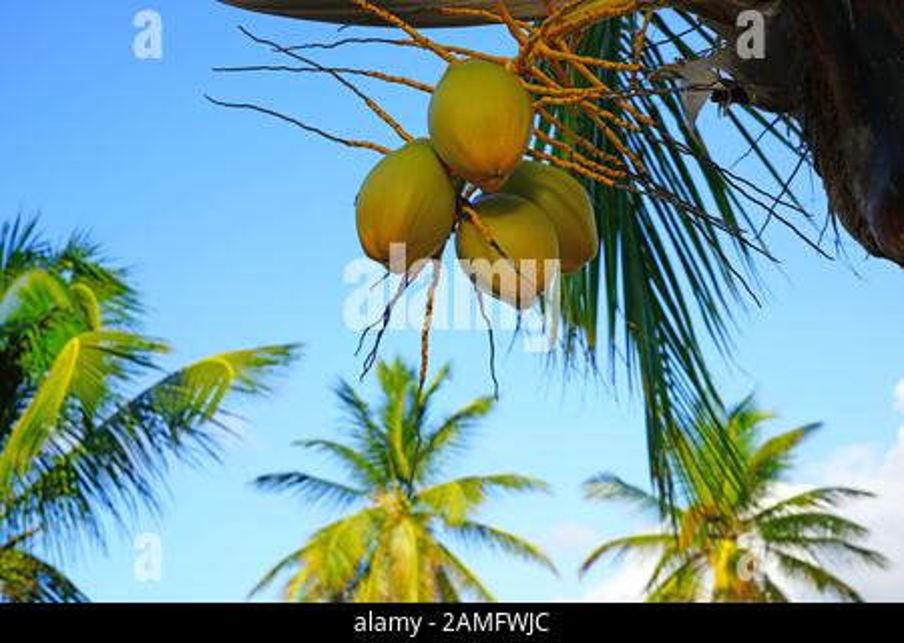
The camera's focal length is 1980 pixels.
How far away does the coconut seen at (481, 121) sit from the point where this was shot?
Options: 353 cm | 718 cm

353 cm

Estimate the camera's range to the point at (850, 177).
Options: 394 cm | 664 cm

394 cm

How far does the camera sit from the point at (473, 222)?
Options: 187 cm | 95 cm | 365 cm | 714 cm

365 cm

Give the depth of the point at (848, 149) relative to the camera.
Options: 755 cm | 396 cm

396 cm

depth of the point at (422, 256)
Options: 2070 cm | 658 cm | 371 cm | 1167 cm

371 cm

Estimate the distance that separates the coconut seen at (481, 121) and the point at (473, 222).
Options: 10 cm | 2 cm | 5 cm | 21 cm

21 cm

